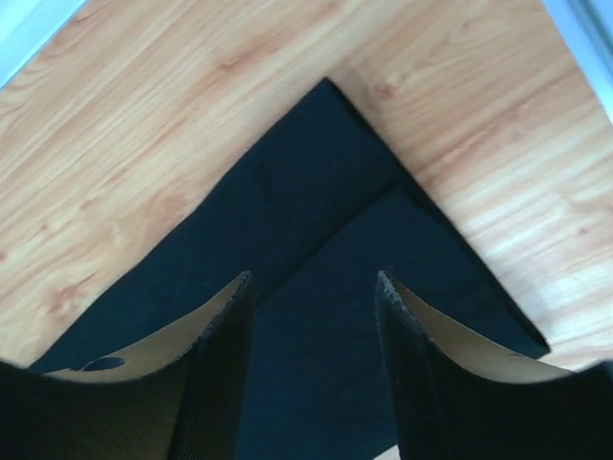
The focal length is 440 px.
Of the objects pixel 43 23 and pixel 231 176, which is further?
pixel 43 23

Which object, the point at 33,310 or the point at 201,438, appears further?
the point at 33,310

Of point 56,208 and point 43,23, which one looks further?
point 56,208

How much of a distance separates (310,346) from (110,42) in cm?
22.8

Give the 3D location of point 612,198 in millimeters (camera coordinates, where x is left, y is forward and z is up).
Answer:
(-149, 206, 15)

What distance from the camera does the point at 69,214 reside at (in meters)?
0.311

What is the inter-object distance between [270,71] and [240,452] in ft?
0.826

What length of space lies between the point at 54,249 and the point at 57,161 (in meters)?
0.065

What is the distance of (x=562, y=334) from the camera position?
22.6cm

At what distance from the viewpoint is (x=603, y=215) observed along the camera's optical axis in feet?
0.684

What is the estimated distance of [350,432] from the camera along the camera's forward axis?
10.79 inches

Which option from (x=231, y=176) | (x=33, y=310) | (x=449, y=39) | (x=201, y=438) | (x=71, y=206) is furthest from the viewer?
(x=33, y=310)

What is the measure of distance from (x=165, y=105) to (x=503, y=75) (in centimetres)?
19.4

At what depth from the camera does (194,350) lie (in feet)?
0.273

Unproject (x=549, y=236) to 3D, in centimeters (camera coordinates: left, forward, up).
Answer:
(-12.4, 21.8, -0.3)

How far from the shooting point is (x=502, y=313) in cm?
22.9

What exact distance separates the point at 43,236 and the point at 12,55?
12.7 centimetres

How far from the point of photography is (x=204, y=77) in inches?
10.20

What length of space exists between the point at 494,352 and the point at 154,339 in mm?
67

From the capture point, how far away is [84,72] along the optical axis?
0.931 ft

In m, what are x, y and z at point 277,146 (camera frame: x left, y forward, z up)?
(0.016, 0.239, 0.046)

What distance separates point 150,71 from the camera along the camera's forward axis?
0.269m

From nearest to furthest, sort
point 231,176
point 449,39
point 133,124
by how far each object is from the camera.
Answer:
point 449,39 < point 231,176 < point 133,124
